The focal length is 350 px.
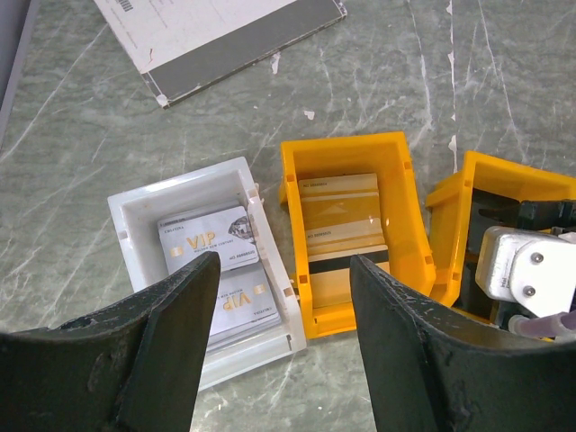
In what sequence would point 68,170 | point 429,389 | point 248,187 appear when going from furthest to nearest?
point 68,170, point 248,187, point 429,389

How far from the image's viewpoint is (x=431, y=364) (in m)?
0.063

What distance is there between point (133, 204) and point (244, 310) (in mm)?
146

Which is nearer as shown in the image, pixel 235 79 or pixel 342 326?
pixel 342 326

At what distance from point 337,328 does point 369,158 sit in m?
0.169

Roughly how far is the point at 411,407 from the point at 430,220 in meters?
0.356

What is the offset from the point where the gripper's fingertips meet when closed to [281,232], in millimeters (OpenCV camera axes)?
(-8, -3, 231)

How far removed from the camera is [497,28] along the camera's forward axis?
1.531ft

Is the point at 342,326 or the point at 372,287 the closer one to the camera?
the point at 372,287

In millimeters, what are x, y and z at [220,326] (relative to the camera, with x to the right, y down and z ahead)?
(-66, 106, 347)

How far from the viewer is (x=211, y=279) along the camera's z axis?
0.132 meters

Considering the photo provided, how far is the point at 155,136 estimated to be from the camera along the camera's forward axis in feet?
1.265

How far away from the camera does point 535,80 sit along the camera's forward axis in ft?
1.498

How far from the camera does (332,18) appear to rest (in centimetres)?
43.3

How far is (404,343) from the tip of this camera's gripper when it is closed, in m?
0.077

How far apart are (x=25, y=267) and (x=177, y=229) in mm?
157

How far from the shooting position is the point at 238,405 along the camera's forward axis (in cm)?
34.2

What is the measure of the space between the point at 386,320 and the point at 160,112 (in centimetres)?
37.3

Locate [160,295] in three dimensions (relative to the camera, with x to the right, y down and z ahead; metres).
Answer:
(-0.034, 0.021, 0.095)

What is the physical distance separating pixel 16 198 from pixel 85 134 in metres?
0.094

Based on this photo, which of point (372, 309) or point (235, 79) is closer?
point (372, 309)

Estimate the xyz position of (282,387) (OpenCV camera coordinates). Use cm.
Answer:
(-0.5, 16.8, 34.9)

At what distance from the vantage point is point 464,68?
1.470ft

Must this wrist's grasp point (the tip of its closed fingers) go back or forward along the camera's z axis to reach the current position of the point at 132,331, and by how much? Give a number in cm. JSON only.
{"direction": "back", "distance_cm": 7.9}

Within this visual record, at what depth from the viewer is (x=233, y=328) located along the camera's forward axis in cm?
34.8

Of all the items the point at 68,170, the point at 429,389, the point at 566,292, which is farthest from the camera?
the point at 68,170

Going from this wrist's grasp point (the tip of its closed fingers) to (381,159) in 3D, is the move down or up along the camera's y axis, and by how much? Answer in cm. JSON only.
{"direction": "up", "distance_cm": 7.7}
